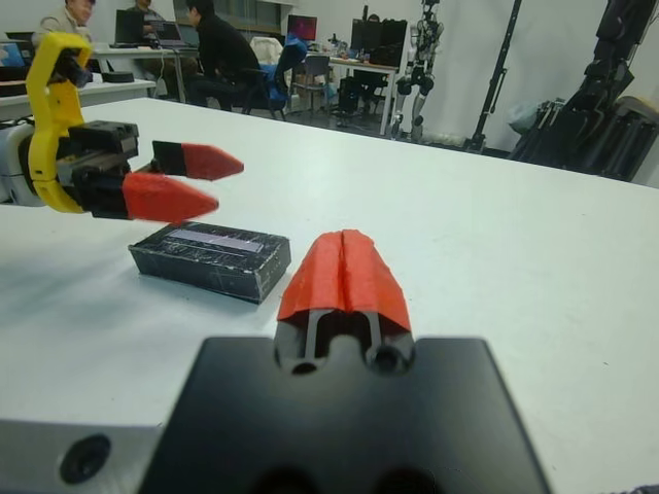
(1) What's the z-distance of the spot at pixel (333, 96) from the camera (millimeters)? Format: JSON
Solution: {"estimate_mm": 3688}
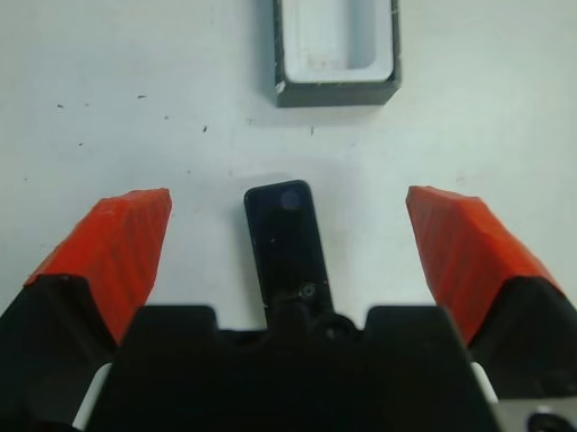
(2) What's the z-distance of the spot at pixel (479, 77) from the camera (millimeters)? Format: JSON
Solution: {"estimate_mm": 155}
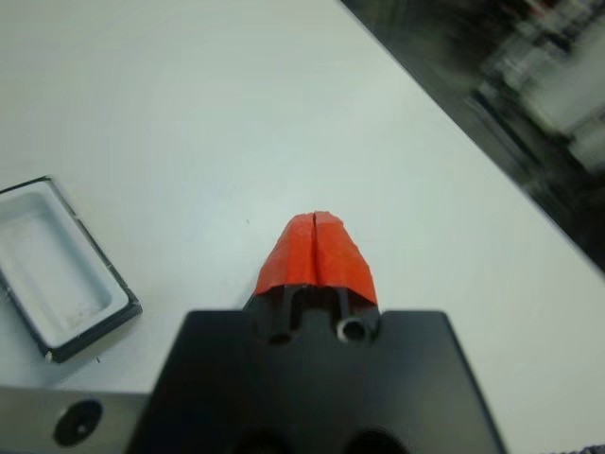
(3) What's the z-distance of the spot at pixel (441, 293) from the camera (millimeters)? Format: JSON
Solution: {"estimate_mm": 290}
